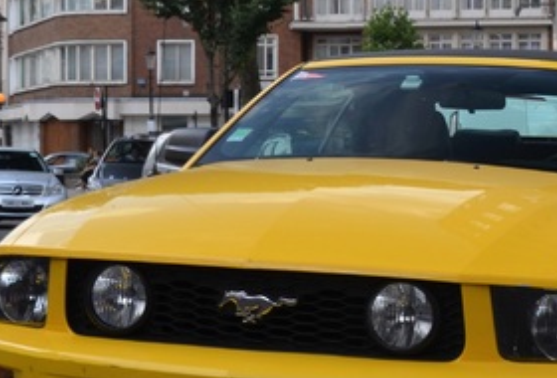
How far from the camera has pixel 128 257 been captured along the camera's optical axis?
5.29m

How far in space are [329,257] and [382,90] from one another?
74.1 inches

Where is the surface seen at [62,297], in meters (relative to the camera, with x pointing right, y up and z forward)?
(-0.59, -0.30, 5.44)

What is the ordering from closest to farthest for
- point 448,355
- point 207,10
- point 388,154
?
point 448,355, point 388,154, point 207,10

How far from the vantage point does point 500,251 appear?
16.8ft

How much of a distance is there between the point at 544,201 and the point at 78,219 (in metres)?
1.34

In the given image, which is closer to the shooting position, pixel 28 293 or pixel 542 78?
pixel 28 293

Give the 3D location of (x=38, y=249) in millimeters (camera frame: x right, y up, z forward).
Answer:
(-668, -170, 5526)

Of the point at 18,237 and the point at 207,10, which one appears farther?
the point at 207,10

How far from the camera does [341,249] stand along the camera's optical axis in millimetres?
5118

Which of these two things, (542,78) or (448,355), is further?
(542,78)

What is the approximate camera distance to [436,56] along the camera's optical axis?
7098 millimetres

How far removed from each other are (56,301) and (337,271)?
88cm

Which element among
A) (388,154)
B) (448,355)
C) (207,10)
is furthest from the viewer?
(207,10)

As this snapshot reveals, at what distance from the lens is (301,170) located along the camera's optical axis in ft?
20.3

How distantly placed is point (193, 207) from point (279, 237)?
1.48ft

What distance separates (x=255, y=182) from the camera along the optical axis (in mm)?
5956

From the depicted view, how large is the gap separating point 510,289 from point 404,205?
0.54 metres

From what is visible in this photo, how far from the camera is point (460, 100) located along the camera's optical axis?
6.77 m

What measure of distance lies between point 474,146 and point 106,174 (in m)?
27.5

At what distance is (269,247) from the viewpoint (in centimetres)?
516

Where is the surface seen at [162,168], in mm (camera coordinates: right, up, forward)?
(-1439, 258, 24445)

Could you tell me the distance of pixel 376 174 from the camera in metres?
6.00
